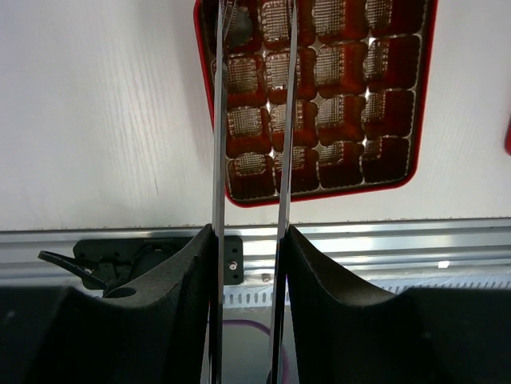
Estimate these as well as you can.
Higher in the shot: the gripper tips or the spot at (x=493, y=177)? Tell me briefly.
The spot at (x=493, y=177) is higher in the shot.

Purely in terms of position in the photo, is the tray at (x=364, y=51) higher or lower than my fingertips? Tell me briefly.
The tray at (x=364, y=51) is higher in the photo.

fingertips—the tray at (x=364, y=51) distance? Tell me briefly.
Around 220 millimetres to the tray.

